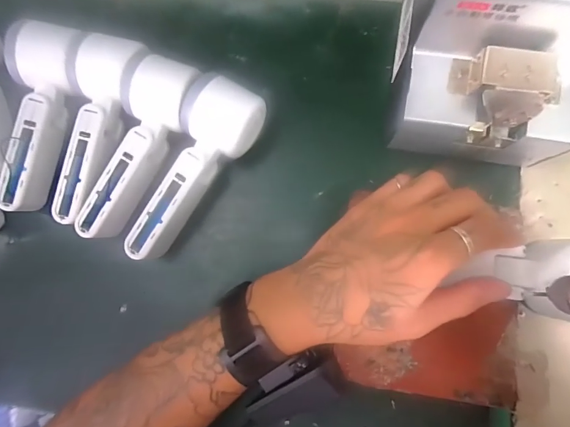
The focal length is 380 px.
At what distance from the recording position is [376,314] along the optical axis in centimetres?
22.8

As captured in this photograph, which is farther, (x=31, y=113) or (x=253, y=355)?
(x=31, y=113)

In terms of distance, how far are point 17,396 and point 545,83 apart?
1.583ft

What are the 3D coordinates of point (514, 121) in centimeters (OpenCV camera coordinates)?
(15.6, -6.3, 25.0)

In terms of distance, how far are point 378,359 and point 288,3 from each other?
0.32m

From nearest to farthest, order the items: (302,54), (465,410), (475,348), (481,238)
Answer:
(481,238)
(475,348)
(465,410)
(302,54)

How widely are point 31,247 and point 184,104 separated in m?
0.21

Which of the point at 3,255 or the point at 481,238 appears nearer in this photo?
the point at 481,238

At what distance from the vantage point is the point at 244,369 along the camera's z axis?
249 millimetres

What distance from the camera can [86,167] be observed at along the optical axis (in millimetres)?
312

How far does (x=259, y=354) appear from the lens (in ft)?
0.81

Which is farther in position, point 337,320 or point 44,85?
point 44,85

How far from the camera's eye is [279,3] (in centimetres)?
35.0

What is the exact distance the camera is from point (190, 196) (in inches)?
12.54

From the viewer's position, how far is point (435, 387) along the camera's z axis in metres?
0.27

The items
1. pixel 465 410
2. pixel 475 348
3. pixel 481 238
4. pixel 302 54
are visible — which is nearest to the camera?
pixel 481 238

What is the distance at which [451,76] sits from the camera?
258 mm

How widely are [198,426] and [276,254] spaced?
149 mm

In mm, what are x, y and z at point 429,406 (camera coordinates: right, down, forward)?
(118, 157, 310)

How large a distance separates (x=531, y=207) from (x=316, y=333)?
223 millimetres

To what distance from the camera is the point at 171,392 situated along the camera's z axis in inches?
10.05

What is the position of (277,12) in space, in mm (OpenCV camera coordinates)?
(-7, -191, 350)

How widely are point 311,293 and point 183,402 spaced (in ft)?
0.36
